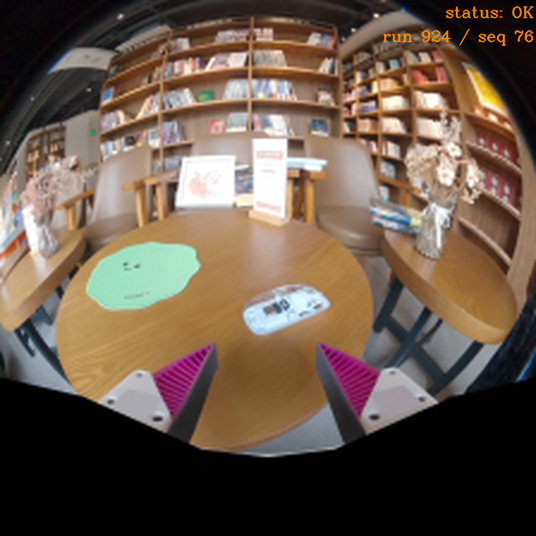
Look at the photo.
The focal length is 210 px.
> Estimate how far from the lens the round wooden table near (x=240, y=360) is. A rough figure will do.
Depth: 8 in.
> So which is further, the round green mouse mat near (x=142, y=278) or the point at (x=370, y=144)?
The farther one is the point at (x=370, y=144).
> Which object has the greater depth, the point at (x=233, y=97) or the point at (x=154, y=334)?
The point at (x=233, y=97) is the farther one.
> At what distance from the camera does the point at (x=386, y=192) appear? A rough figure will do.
Its depth is about 105 in.
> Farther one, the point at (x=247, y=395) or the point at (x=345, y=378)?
The point at (x=247, y=395) lies farther out.
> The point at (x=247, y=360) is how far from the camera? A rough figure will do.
Maybe 8 in.
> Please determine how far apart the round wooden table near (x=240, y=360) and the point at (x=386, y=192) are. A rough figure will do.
130 in
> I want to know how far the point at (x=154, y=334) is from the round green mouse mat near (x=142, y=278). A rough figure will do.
That's roughly 5 in.
